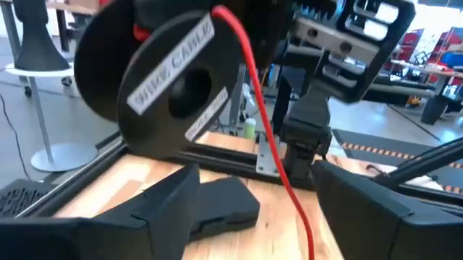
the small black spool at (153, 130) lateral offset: left: 43 millimeters
